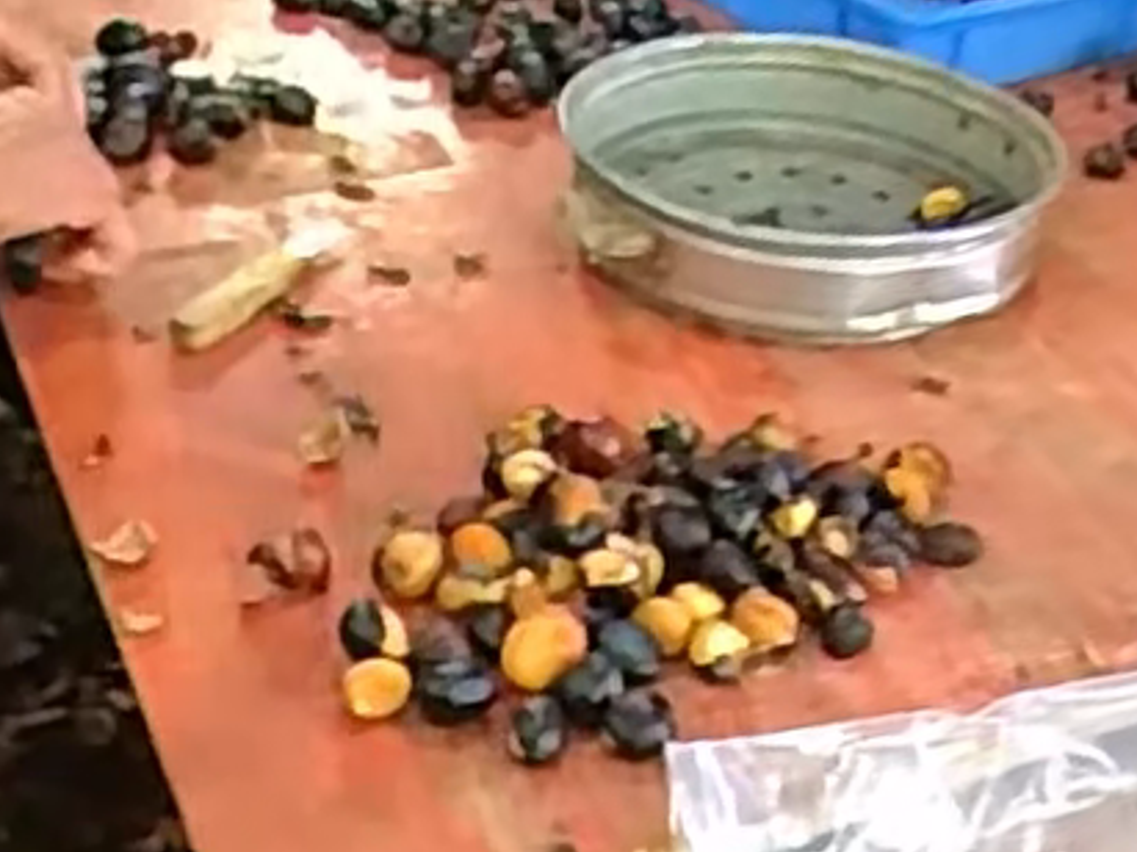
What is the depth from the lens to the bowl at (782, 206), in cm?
88.5
